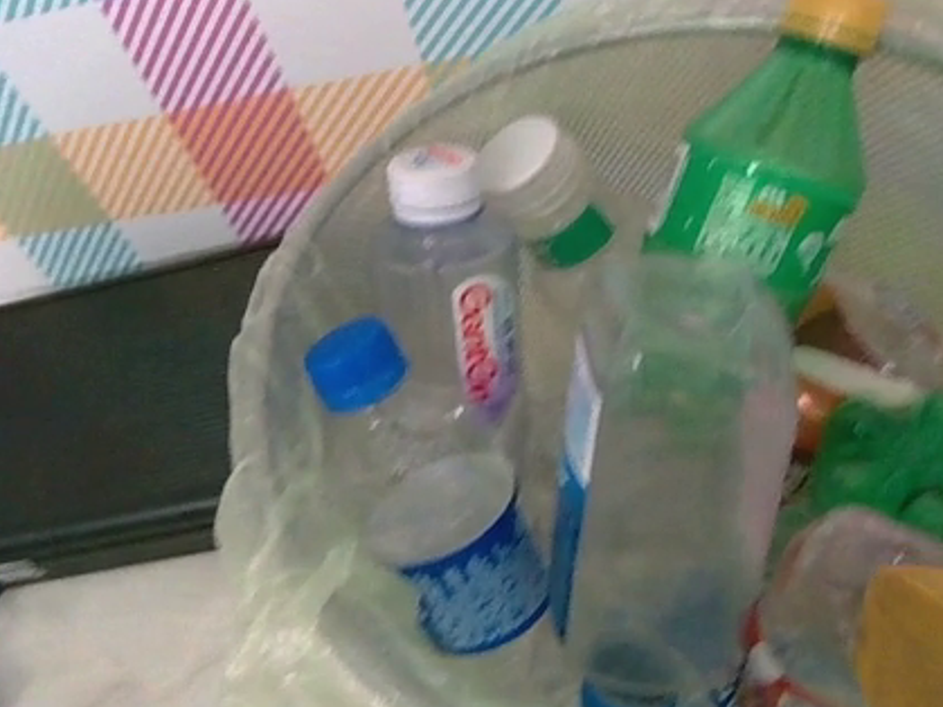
The Euclidean distance from the white cap seen at x=435, y=190 to the yellow cap seen at x=833, y=14 measures 137mm.
Edge to edge, the white cap seen at x=435, y=190 spans 30mm.
The span of the blue cap seen at x=354, y=363 from edge to edge is 29mm.
